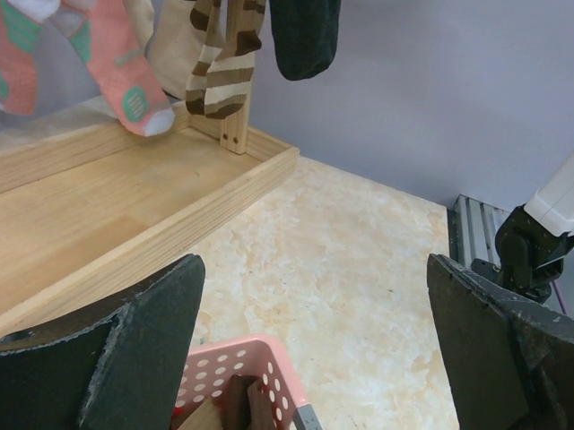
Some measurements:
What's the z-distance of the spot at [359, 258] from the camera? About 53.7cm.
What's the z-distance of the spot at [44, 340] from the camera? About 7.3cm.
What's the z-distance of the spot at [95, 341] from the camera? About 8.0cm.
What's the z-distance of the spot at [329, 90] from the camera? About 75.3cm.
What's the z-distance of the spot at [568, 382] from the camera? About 6.2cm.
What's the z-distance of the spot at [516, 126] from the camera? About 66.6cm.
